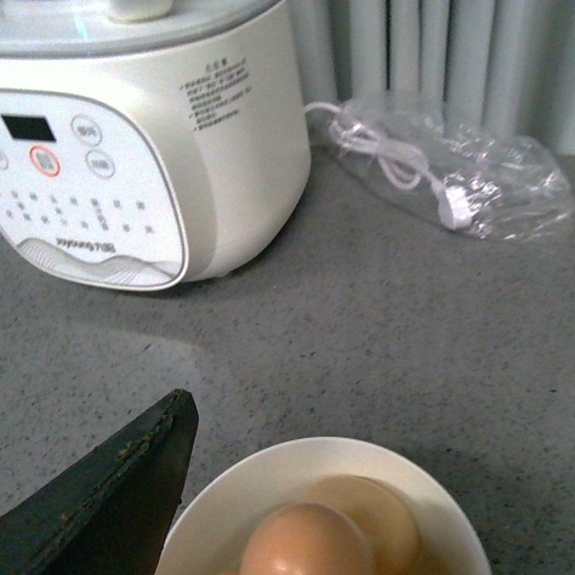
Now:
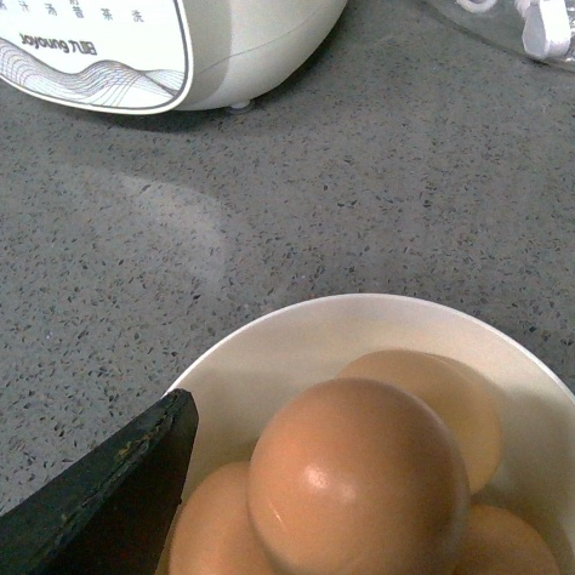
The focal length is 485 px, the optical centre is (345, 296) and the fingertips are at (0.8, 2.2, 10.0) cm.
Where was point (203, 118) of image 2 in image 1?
[192, 286]
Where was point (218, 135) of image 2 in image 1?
[205, 300]
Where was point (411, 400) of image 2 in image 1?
[342, 518]
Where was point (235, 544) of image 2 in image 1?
out of view
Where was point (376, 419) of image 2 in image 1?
[318, 530]
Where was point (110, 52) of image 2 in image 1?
[126, 250]
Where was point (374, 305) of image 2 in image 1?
[327, 445]
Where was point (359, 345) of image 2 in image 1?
[317, 473]
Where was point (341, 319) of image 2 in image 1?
[303, 457]
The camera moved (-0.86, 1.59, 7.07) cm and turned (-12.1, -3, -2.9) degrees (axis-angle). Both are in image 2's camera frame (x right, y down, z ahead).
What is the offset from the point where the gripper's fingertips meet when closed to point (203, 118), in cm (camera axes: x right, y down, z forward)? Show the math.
Same point in image 1: (192, 286)
Lens distortion: small
Corrected for the turn = (192, 286) rotated by (12.1, 3, 2.9) degrees = (219, 175)
Disparity in y = 175 - 118 = 57 px
Pixels from centre = 175 - 296 = -121 px
Depth = (focal length × move down - pixels from centre × move ahead) / disparity = (485 × 1.59 - (-121) × 7.07) / 57 = (771.15 - (-855.47)) / 57 = 1626.62 / 57 = 28.5 cm
Right of the camera ≈ -8.5 cm
Down from the camera ≈ -10.6 cm
Offset = (right, down, depth) - fingertips = (-8.5, -10.6, 28.5) - (0.8, 2.2, 10.0) = (-9.3, -12.8, 18.5) cm
Between the fingers? no
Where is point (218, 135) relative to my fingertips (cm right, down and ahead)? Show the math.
Same point in image 1: (205, 300)
Lens distortion: small
Corrected for the turn = (205, 300) rotated by (12.1, 3, 2.9) degrees = (232, 190)
Disparity in y = 190 - 135 = 55 px
Pixels from centre = 190 - 296 = -106 px
Depth = (focal length × move down - pixels from centre × move ahead) / disparity = (485 × 1.59 - (-106) × 7.07) / 55 = (771.15 - (-749.42)) / 55 = 1520.57 / 55 = 27.6 cm
Right of the camera ≈ -7.3 cm
Down from the camera ≈ -9.3 cm
Offset = (right, down, depth) - fingertips = (-7.3, -9.3, 27.6) - (0.8, 2.2, 10.0) = (-8.1, -11.5, 17.6) cm
Between the fingers? no
